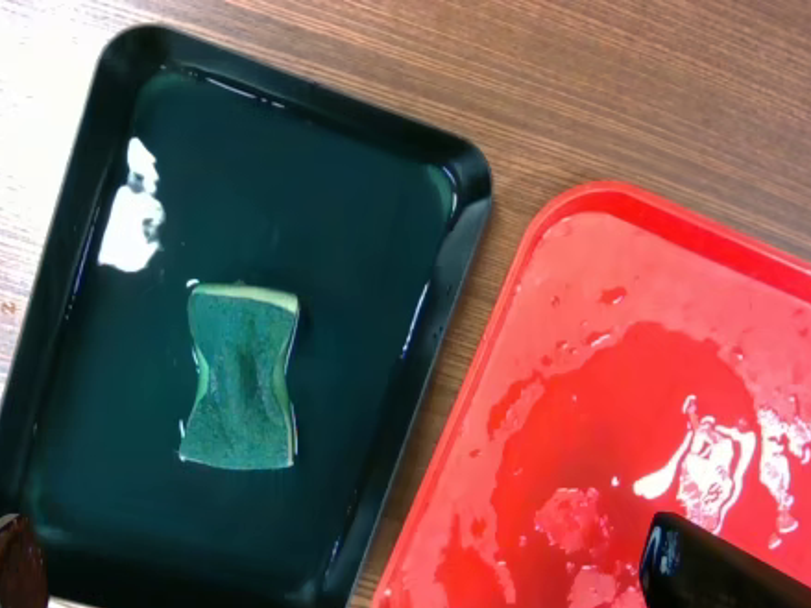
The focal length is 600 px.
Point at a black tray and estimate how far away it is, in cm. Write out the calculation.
Pixel: (363, 241)
Endpoints: (33, 289), (421, 403)
Apparent size = √((421 - 33)² + (403 - 289)²) = 404 px
Real size ≈ 19.6 cm
Depth = focal length · real size / apparent size = 600 · 19.6 / 404 = 29.1 cm
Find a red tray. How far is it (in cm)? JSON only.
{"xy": [787, 370], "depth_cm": 34.8}
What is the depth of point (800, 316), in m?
0.34
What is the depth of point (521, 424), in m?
0.34
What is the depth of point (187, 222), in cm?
30.5
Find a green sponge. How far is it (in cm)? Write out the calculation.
Pixel: (241, 376)
Endpoints: (236, 470), (247, 287)
Apparent size = √((247 - 236)² + (470 - 287)²) = 183 px
Real size ≈ 9.0 cm
Depth = focal length · real size / apparent size = 600 · 9.0 / 183 = 29.5 cm
